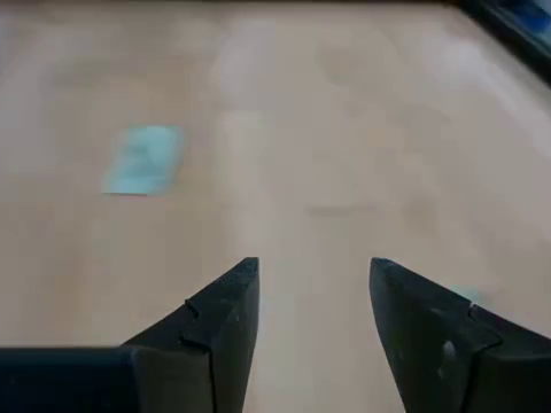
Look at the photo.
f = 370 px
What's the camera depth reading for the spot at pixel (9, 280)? 17.6 centimetres
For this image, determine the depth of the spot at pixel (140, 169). 22.8 centimetres
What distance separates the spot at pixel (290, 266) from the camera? 19.3 centimetres
